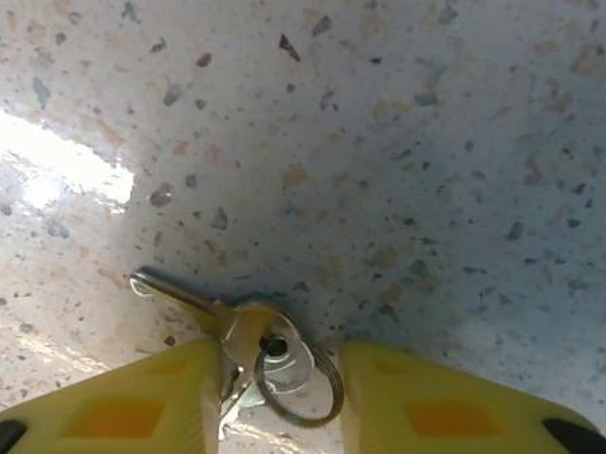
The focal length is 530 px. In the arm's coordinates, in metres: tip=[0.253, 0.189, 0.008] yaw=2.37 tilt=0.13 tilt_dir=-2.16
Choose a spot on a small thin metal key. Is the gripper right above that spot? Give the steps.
Small thin metal key: at (196, 304)
Going straight down, the gripper lands at: (279, 364)
Error right in the picture ~ -0.014 m
Error up in the picture ~ 0.013 m
Picture right, in the arm's axes = (cos(yaw), sin(yaw)) = (cos(2.37), sin(2.37)) = (-0.717, 0.697)
Picture up, in the arm's axes = (-sin(yaw), cos(yaw)) = (-0.697, -0.717)
Move = error right * picture right + error up * picture up = -0.014 * (-0.717, 0.697) + 0.013 * (-0.697, -0.717) = (0.001, -0.019) m
Target = tip + move = (0.253, 0.189) + (0.001, -0.019) = (0.254, 0.170) m
Distance to move = sqrt(0.001**2 + (-0.019)**2) = 0.019 m
Lined up (within 0.02 m)? 0.019 < 0.02, so yes
